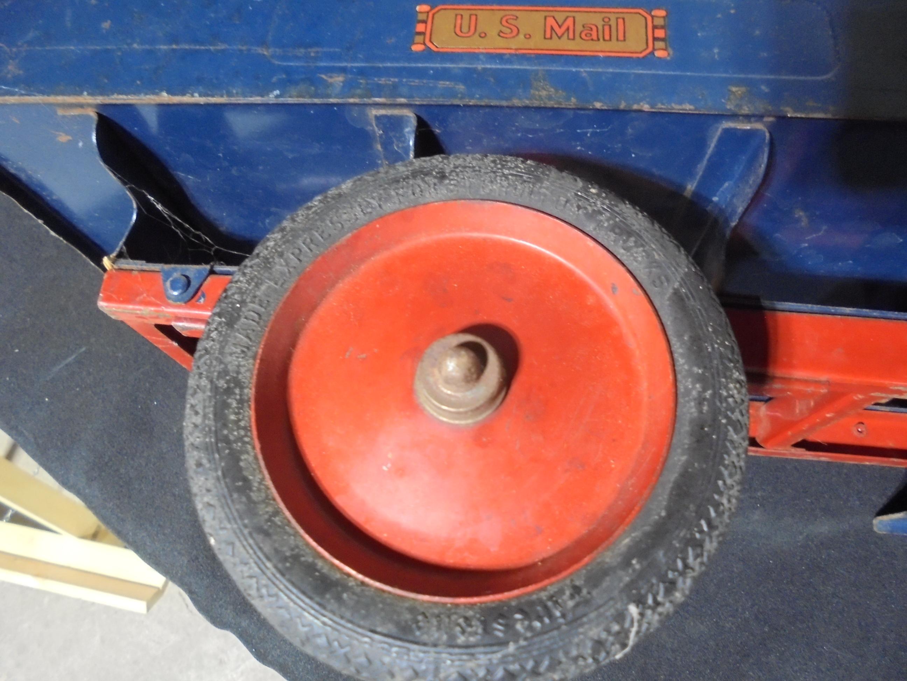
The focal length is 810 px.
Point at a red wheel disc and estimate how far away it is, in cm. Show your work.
Location: (484, 466)
Edges: (256, 437), (669, 368)
Size in pixels = sqrt((669 - 256)**2 + (437 - 368)**2) = 419 px
Real size ~ 7.6 cm
Depth = focal length * real size / size in pixels = 810 * 7.6 / 419 = 14.7 cm
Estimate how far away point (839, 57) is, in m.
0.16
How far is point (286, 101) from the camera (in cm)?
16.7
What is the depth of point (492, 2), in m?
0.17
